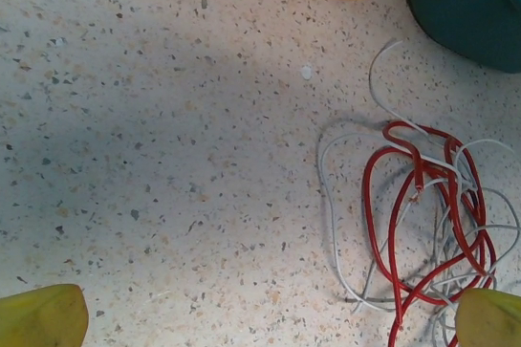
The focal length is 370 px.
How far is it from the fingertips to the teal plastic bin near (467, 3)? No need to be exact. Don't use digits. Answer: twenty-one centimetres
